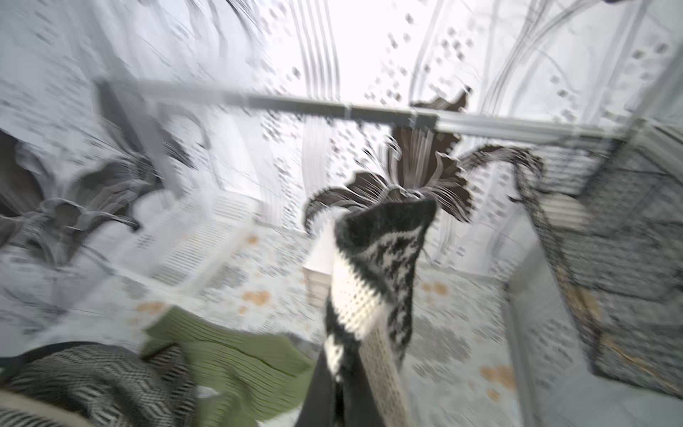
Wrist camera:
The surface at (129, 181) from the surface at (391, 154), distance? Reply in plain English.

The distance of the surface at (129, 181) from the surface at (391, 154) is about 83.5 centimetres.

Which would the camera see as farther away: the surface at (291, 174) or the surface at (391, 154)? Reply in plain English.

As for the surface at (291, 174) and the surface at (391, 154), the farther away is the surface at (291, 174).

Estimate the real-world distance between the surface at (379, 200) and the surface at (257, 24). Reply in plain English.

The actual distance between the surface at (379, 200) and the surface at (257, 24) is close to 49.4 centimetres.

Taking 100 centimetres as the threshold, is the surface at (379, 200) beyond it from the camera? Reply YES or NO.

NO

